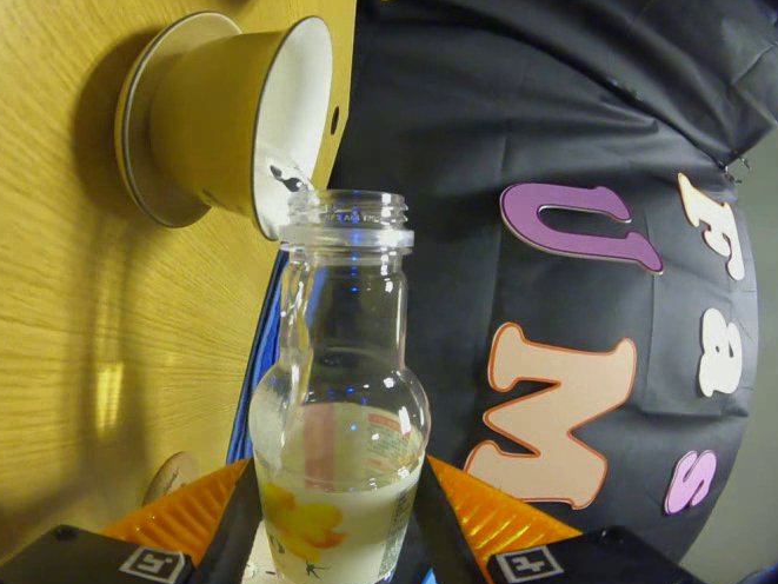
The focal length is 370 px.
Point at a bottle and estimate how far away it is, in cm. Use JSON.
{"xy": [339, 415], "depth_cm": 9.0}
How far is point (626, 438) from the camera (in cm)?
49.2
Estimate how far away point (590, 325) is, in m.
0.539
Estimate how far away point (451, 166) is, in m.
0.626
